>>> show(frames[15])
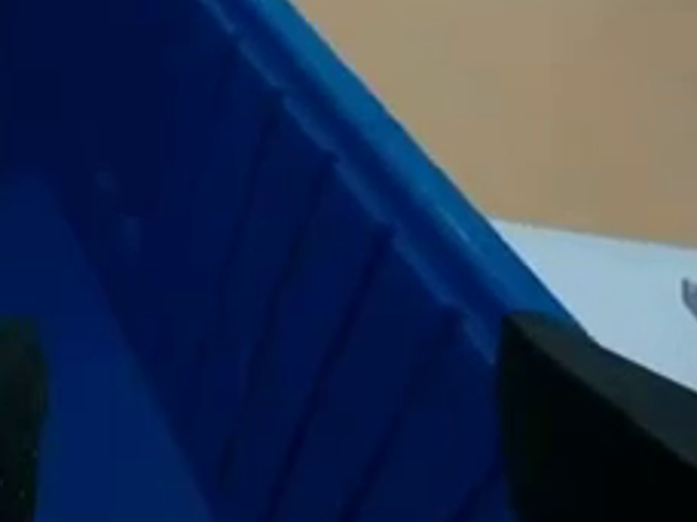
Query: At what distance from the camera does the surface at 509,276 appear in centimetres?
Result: 26.2 cm
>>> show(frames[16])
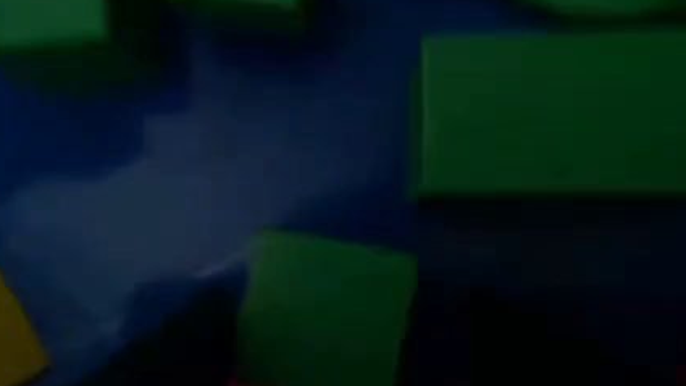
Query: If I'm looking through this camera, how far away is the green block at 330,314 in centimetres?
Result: 10.4 cm
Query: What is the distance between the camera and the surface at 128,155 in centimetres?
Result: 12.6 cm
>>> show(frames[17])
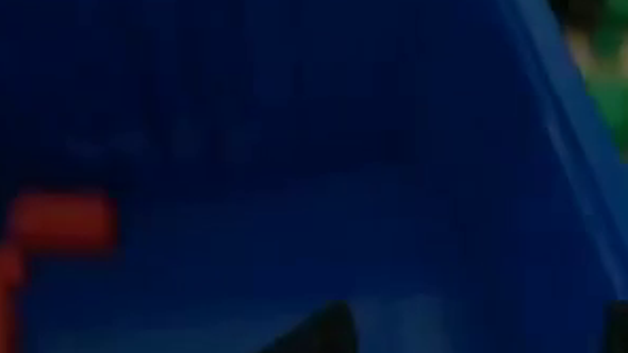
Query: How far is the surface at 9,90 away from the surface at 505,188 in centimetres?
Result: 28.5 cm
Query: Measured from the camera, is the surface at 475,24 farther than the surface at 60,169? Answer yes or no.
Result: no
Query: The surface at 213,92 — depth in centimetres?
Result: 42.9 cm
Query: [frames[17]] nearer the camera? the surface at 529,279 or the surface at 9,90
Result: the surface at 529,279
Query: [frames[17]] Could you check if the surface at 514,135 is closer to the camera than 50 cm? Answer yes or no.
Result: yes
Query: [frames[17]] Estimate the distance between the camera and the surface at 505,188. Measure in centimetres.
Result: 37.4 cm
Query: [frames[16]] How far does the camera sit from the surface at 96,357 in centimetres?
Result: 12.1 cm
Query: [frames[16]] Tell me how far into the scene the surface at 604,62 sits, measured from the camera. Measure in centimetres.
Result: 10.0 cm
